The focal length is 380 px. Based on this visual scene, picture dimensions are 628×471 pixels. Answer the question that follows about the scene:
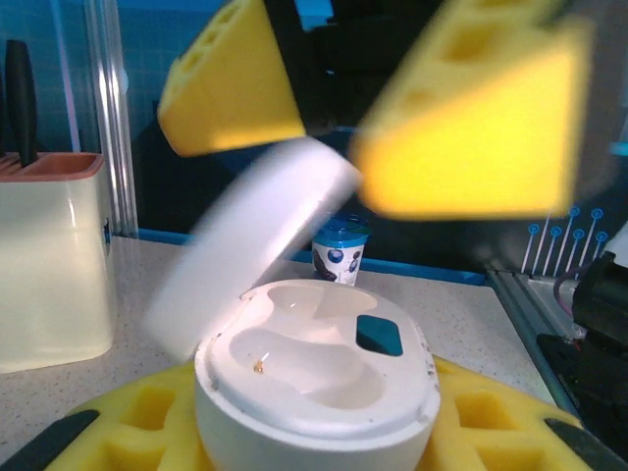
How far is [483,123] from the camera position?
0.06m

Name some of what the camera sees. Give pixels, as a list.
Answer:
- white rounded plastic charging case [314, 392]

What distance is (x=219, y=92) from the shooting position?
13.6 cm

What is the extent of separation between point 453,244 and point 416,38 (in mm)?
613

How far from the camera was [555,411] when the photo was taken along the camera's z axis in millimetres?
64

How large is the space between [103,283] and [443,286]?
491 millimetres

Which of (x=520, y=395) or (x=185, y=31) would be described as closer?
(x=520, y=395)

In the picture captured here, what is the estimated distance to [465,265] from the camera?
0.70 meters

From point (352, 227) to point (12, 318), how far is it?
0.40 meters

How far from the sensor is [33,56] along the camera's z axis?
0.57 m

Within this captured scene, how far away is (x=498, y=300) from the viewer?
592mm

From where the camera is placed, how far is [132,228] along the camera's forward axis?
2.594ft

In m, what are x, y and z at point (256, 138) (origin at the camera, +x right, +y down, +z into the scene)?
(-0.023, -0.038, 0.151)

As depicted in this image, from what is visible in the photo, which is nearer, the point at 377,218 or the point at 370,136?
the point at 370,136

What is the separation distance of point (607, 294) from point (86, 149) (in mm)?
796

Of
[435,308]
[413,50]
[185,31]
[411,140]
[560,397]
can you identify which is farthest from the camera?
[185,31]

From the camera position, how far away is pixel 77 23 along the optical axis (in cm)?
63.6

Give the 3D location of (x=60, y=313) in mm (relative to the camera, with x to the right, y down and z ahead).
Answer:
(-254, 79, 379)
